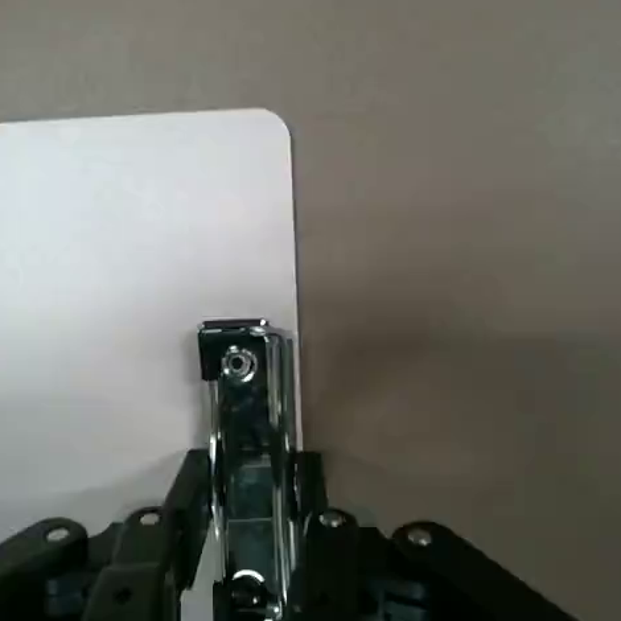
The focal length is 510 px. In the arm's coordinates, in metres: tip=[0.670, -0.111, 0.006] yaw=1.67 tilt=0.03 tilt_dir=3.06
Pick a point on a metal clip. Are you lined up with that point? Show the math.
Metal clip: pixel (249, 416)
Going straight down, the gripper lands at: (256, 478)
Error right in the picture ≈ -0.002 m
Error up in the picture ≈ 0.022 m
Picture right, in the arm's axes = (cos(yaw), sin(yaw)) = (cos(1.67), sin(1.67)) = (-0.099, 0.995)
Picture up, in the arm's axes = (-sin(yaw), cos(yaw)) = (-0.995, -0.099)
Move = error right × picture right + error up × picture up = -0.002 × (-0.099, 0.995) + 0.022 × (-0.995, -0.099) = (-0.022, -0.004) m
New position = tip + move = (0.670, -0.111) + (-0.022, -0.004) = (0.648, -0.115) m
Distance to move = √((-0.022)² + (-0.004)²) = 0.022 m
Lined up (within 0.02 m)? 0.022 ≥ 0.02, so no
